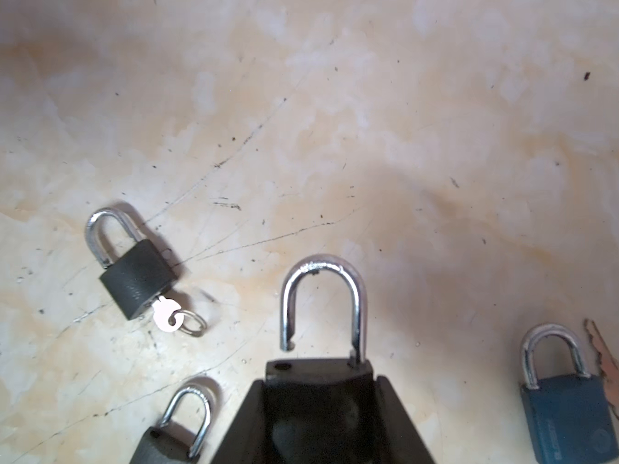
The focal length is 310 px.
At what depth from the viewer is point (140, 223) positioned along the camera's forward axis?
0.184m

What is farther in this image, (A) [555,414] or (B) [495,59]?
(B) [495,59]

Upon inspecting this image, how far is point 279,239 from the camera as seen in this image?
6.99 inches

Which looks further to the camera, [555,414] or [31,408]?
[31,408]

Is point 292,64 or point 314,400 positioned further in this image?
point 292,64

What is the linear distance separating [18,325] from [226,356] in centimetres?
12.4

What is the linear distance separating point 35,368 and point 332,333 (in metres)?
0.171

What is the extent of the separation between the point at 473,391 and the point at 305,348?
3.62 inches

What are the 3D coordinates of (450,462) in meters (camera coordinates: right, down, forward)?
(0.074, 0.113, 0.164)

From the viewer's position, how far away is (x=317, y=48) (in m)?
0.184

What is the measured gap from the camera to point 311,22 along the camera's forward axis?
185mm

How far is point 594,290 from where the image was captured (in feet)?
0.542

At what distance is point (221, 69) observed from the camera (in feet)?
0.612

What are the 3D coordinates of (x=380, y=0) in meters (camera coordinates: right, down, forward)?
(0.043, -0.131, 0.183)

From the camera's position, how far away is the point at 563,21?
0.175 meters

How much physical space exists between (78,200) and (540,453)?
0.921ft

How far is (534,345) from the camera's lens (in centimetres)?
15.9
